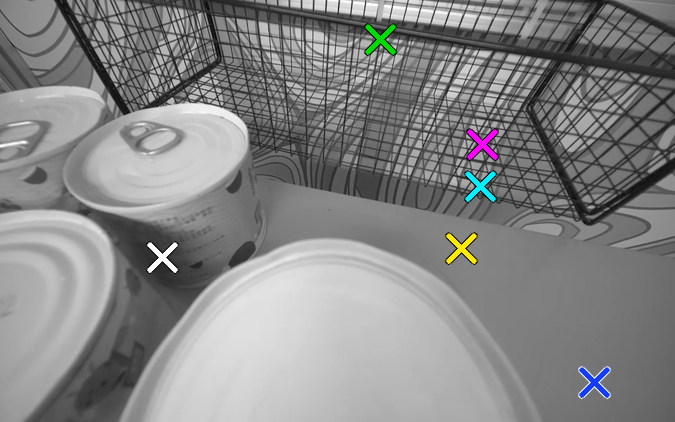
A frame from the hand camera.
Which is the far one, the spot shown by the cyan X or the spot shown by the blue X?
the spot shown by the cyan X
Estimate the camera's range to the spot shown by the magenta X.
13.0 inches
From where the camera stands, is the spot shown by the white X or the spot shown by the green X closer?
the spot shown by the white X
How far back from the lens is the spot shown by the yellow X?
6.1 inches
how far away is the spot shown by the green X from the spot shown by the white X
12.1 inches
